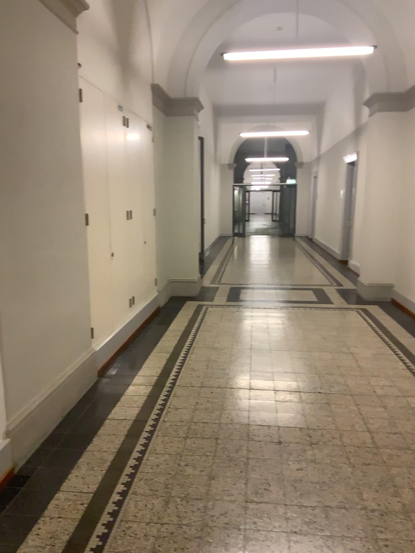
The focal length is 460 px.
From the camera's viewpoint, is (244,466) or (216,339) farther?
(216,339)

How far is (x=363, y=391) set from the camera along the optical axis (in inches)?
144

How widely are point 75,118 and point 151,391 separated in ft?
7.18

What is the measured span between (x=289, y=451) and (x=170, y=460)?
726 millimetres

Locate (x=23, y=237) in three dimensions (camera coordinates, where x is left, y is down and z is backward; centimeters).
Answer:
(107, -19, -269)

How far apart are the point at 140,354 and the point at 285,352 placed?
1.44m

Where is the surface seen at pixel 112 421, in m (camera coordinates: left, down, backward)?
(0.65, 1.05, -3.18)

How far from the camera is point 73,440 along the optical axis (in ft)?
9.53

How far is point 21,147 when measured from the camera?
263 centimetres

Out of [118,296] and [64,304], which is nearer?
[64,304]

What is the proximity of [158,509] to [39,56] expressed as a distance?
269 cm

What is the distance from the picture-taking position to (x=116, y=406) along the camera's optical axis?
11.2 feet

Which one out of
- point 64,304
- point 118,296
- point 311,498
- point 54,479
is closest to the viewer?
point 311,498

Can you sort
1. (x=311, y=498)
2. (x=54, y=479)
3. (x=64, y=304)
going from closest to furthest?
(x=311, y=498) → (x=54, y=479) → (x=64, y=304)

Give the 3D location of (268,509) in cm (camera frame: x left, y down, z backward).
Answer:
(-31, 119, -228)

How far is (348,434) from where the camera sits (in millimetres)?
3008

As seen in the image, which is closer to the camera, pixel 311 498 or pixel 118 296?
pixel 311 498

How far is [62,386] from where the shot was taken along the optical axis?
10.6ft

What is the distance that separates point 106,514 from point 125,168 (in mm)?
3405

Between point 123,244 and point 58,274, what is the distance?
64.5 inches

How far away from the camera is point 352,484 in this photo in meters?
2.48

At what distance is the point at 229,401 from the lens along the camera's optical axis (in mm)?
3498

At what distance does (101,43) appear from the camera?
4.05 m
